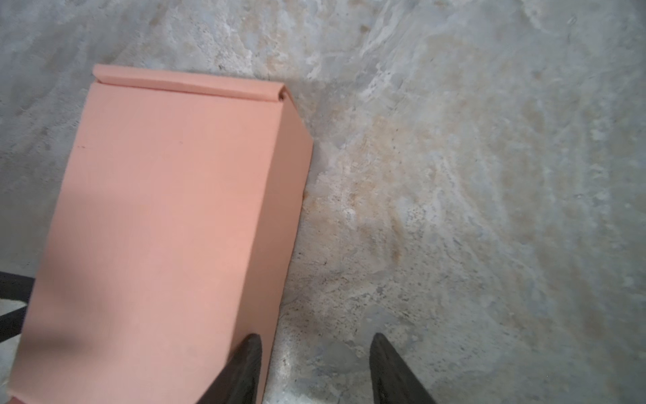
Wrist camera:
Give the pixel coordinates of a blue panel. no blue panel in this image
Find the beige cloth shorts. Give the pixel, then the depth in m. beige cloth shorts not visible
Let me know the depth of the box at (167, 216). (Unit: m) roughly 0.096 m
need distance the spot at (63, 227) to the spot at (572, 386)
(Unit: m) roughly 0.236 m
